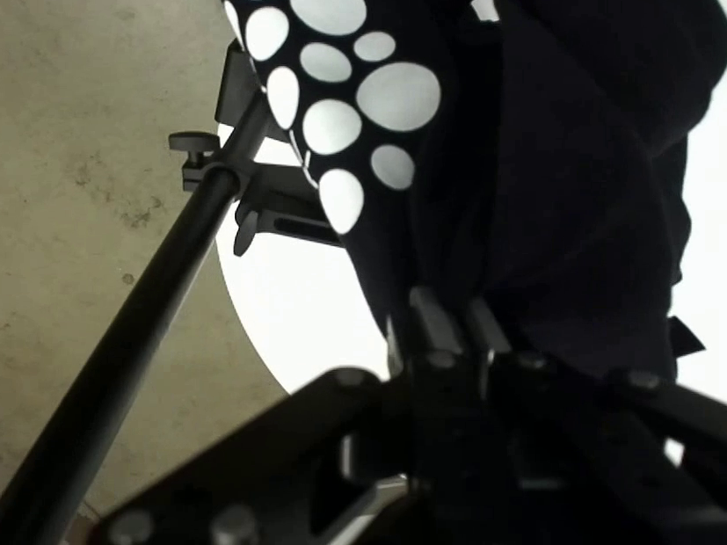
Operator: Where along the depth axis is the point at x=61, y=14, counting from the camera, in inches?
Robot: 51.6
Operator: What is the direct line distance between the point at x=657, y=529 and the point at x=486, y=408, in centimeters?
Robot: 3.4
